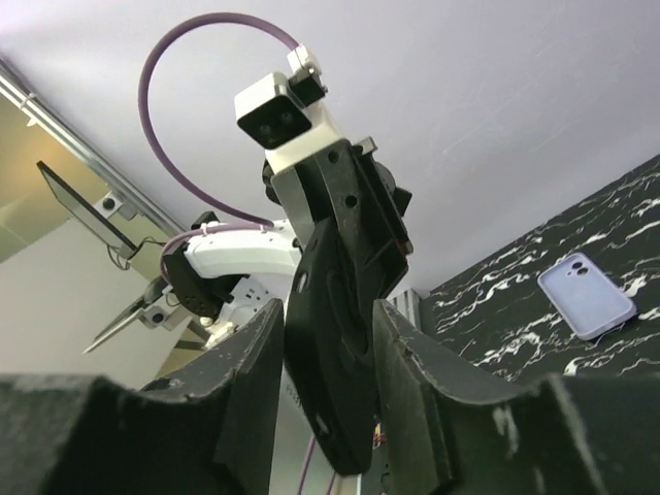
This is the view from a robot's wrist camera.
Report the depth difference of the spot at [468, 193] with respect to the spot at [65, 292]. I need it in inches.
-56.6 inches.
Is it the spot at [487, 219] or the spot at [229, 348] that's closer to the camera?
The spot at [229, 348].
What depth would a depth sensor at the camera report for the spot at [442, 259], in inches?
33.7 inches.
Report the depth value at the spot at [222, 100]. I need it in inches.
29.1 inches.
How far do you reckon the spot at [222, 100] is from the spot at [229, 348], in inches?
28.8 inches.
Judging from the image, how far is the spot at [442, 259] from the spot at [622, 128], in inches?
15.3 inches.
